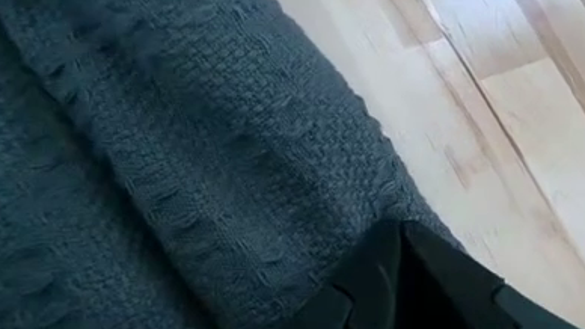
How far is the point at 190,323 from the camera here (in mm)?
108

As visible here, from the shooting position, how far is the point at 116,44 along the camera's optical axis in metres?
0.116

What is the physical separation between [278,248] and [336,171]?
2.2 centimetres

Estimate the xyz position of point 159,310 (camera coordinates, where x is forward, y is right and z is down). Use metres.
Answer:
(0.109, -0.028, 0.031)

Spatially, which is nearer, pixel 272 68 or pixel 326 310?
pixel 326 310

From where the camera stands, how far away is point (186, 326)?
0.354 feet

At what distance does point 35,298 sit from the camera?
0.108 meters

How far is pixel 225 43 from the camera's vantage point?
0.115 m

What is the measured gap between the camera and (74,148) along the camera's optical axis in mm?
122

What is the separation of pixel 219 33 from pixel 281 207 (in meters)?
0.042

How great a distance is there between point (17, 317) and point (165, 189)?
0.038m

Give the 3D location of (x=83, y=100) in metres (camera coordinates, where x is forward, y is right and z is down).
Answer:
(0.119, -0.047, -0.015)

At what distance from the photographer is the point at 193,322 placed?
0.357ft

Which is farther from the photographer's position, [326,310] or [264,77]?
[264,77]

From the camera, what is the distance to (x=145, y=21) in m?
0.114

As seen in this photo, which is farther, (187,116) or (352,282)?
(187,116)

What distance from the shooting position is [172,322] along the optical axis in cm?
10.8

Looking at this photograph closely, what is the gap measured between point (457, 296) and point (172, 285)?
0.067 m

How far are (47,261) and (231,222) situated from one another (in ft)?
0.130

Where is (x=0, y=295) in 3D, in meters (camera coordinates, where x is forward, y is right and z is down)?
(0.108, -0.059, 0.027)

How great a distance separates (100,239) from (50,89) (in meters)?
0.037
